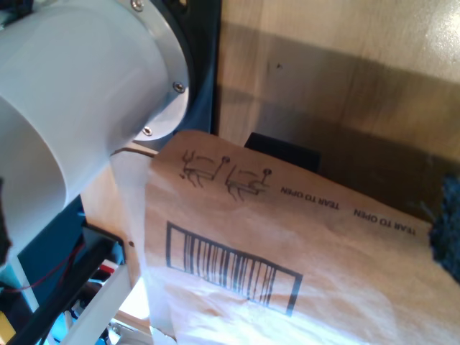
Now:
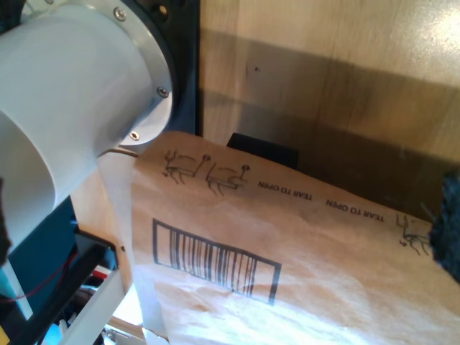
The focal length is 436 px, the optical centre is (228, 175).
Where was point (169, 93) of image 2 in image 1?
[186, 88]
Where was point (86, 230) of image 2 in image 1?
[94, 223]
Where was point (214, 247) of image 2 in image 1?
[231, 254]
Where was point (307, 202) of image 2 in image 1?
[333, 211]
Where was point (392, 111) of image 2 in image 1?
[422, 115]
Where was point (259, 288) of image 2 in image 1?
[277, 298]
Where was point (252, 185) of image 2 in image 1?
[274, 190]
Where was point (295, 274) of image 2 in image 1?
[316, 286]
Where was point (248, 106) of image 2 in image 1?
[268, 105]
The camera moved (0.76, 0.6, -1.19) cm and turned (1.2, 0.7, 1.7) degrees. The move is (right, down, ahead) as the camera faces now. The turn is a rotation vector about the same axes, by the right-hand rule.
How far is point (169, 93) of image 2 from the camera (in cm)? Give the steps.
Match in image 1: (186, 88)
Lens distortion: small
Without the rotation = (186, 88) rotated by (-1.2, -0.7, -1.7) degrees = (178, 99)
Parallax in x = 178 - 169 = 9 px, too small to triangulate
Depth: about 29.7 cm
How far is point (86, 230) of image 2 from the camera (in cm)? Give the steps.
Match in image 1: (94, 223)
Lens distortion: small
Without the rotation = (94, 223) rotated by (-1.2, -0.7, -1.7) degrees = (89, 237)
Parallax in y = 237 - 230 = 7 px, too small to triangulate
Depth: about 48.2 cm
